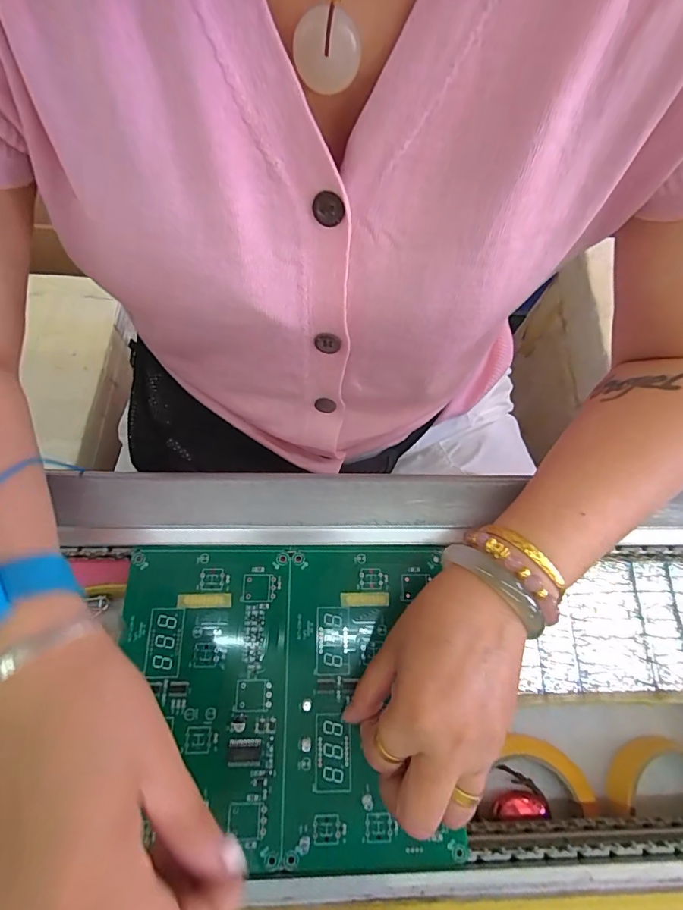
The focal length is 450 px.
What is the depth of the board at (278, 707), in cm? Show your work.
Opposite edges: (128, 573), (436, 573)
Physical size ≈ 18.3 cm
Apparent size = 436 - 128 = 308 px
Depth = focal length × physical size / apparent size = 450 × 18.3 / 308 = 26.7 cm
